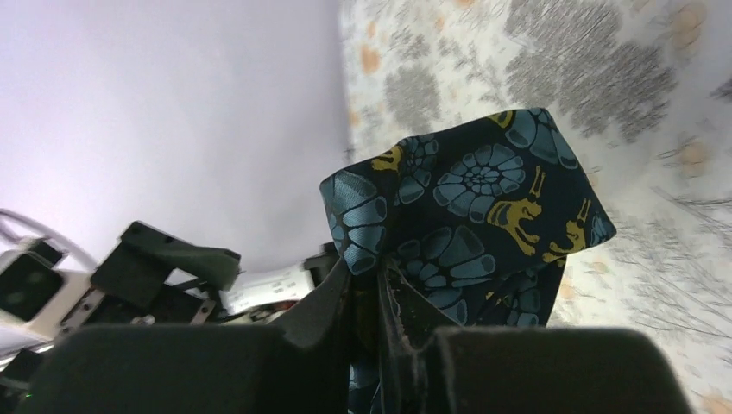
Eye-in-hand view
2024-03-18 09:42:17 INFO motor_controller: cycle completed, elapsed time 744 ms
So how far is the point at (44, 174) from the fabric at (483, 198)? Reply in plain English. That's roughly 0.778 meters.
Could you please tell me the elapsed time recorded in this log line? 744 ms
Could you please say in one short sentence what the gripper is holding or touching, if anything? The gripper is holding a dark cloth with a blue and gold pattern.
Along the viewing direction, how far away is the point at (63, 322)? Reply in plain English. Roughly 0.284 meters from the viewpoint.
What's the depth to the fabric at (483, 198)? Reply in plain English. Close to 0.145 meters.
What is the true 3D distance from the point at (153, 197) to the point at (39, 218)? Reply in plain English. About 0.187 meters.
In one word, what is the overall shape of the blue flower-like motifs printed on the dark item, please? Round
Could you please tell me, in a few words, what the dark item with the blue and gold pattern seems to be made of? Fabric or cloth
